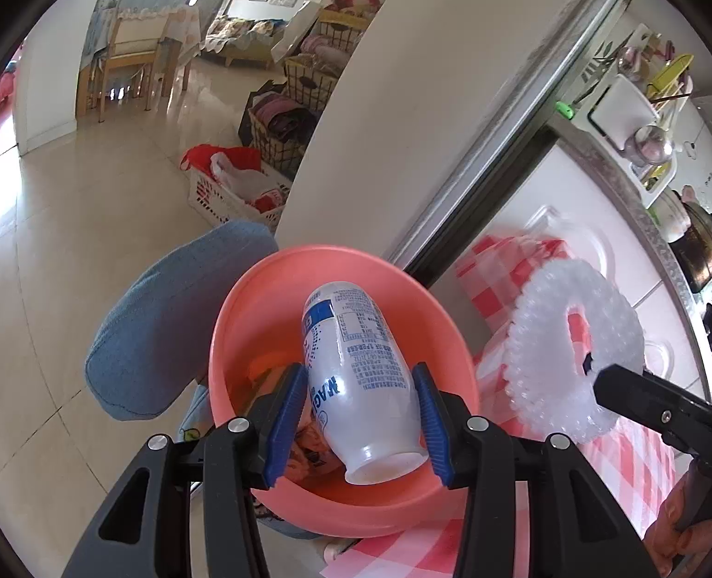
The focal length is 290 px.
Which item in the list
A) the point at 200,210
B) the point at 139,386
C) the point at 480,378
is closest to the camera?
the point at 139,386

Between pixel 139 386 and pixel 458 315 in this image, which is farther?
pixel 458 315

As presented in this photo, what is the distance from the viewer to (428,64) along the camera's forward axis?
245 millimetres

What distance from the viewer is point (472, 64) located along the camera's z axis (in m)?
0.210

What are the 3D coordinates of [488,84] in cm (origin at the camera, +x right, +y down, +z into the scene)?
(13.1, -20.7, 20.8)

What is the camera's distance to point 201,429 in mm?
288

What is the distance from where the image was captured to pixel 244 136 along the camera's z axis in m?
1.094

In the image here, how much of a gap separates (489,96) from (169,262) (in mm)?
330

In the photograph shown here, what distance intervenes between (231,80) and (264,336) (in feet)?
9.711

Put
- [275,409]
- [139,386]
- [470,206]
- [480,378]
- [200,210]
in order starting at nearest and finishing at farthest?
[275,409] → [139,386] → [480,378] → [470,206] → [200,210]

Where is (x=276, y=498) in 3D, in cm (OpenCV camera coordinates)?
(-3.9, 10.0, 10.6)

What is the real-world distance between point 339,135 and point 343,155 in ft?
0.105

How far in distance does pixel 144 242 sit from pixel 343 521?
0.953 metres

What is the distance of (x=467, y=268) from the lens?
589 millimetres

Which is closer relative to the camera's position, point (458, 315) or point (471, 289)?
point (471, 289)

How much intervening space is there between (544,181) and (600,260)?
210 mm

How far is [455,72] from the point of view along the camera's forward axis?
0.748ft

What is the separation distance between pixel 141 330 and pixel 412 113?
1.136 ft

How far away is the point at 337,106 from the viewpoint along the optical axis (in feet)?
1.154

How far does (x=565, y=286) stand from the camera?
0.297 ft

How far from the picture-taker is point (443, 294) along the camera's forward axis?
0.675 m

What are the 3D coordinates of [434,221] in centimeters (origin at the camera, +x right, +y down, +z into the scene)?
(8.8, -7.6, 30.6)

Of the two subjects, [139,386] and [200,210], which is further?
[200,210]
